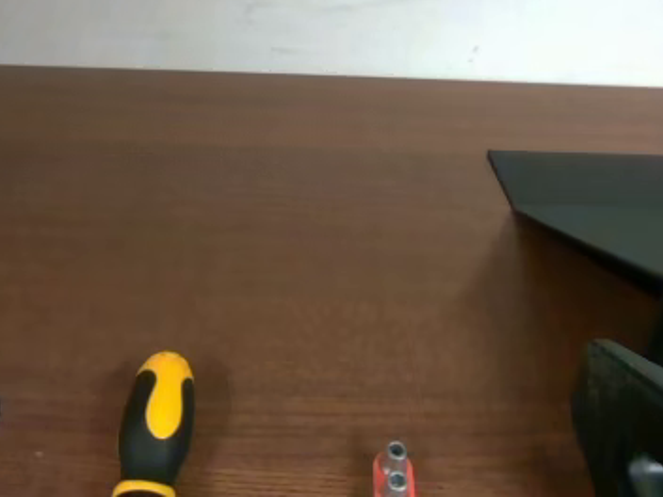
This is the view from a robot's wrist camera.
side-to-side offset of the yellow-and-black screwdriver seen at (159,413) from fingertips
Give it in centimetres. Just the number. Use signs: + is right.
-5.2
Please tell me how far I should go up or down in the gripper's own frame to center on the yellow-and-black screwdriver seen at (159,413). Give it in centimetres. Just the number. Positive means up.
-13.0
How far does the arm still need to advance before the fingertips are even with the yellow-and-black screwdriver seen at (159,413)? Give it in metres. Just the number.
0.107
